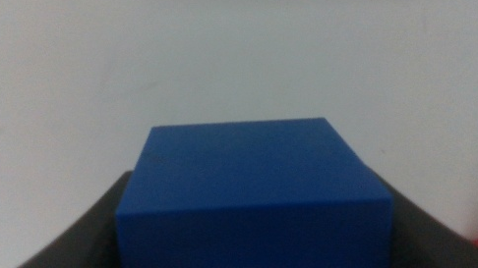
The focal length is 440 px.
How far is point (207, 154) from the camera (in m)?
0.117
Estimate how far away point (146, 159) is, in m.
0.117
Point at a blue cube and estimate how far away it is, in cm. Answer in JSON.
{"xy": [252, 189], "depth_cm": 9.3}
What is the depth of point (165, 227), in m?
0.085
